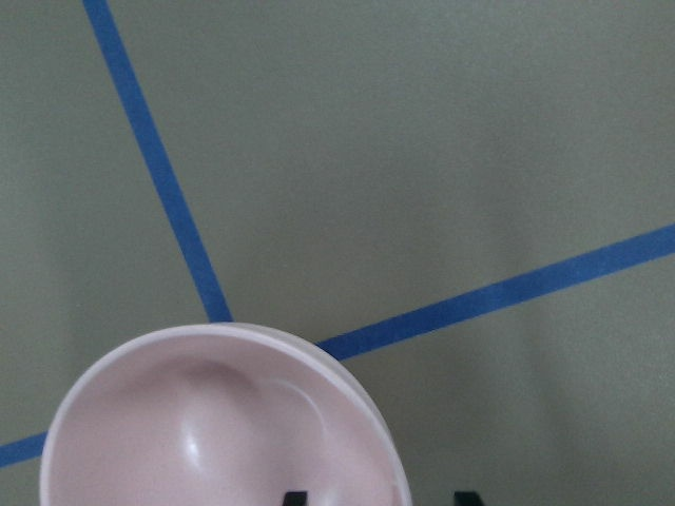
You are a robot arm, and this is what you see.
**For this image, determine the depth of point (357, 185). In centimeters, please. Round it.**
20

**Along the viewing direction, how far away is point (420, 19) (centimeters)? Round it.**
19

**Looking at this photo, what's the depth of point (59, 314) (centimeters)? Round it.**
22

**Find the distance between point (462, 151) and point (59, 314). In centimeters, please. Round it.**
19

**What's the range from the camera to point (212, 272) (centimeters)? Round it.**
21

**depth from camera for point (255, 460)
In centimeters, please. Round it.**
20

